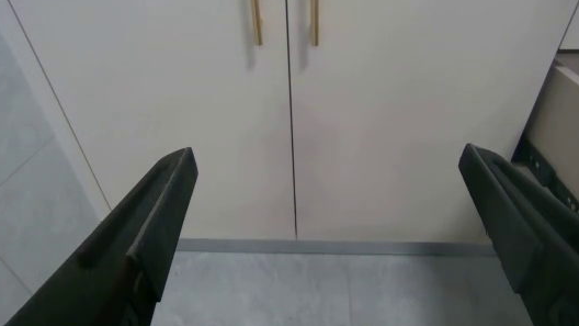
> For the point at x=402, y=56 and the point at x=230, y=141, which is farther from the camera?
the point at x=230, y=141
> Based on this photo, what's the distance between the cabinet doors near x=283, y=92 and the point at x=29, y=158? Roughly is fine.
17 in
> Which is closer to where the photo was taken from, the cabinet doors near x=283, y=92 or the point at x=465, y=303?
the cabinet doors near x=283, y=92
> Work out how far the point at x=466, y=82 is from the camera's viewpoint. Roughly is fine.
22 in
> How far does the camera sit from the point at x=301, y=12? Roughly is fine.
20 in
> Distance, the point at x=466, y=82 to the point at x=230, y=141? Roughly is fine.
16 in
